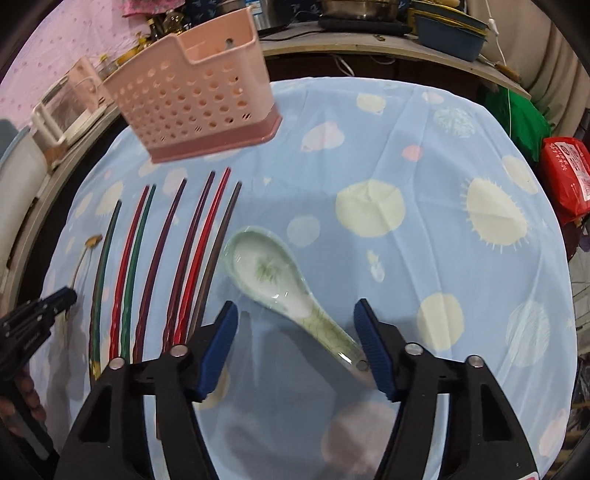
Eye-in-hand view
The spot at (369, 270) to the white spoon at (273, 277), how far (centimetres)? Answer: 6.0 centimeters
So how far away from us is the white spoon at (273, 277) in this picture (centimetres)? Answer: 14.3 centimeters
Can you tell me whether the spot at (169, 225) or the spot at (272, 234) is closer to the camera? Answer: the spot at (272, 234)
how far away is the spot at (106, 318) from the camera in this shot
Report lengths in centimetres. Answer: 15.3 centimeters
